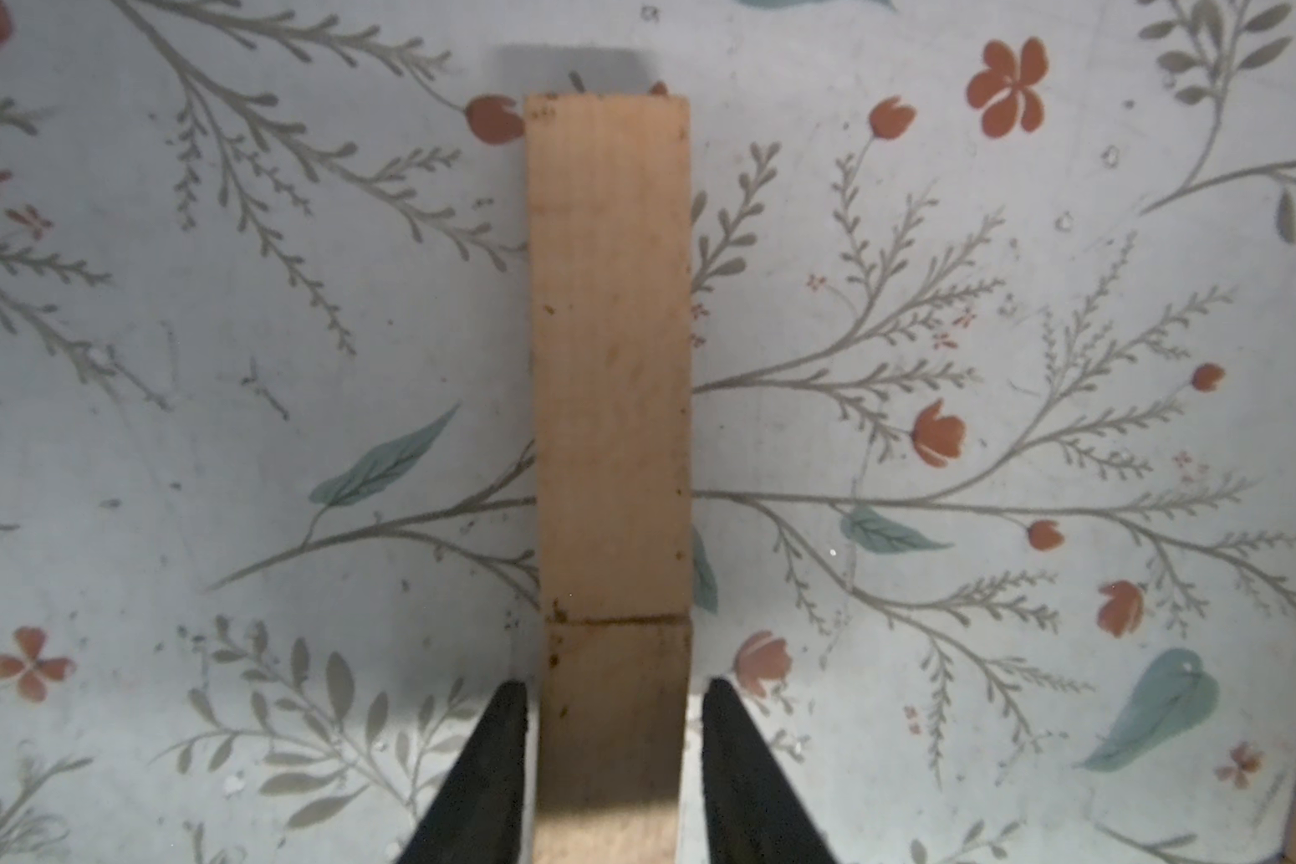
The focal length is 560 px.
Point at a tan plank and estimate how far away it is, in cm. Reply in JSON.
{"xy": [635, 355], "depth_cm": 8.4}
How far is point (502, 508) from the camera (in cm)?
9.9
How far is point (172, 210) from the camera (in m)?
0.088
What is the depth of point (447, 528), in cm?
9.9
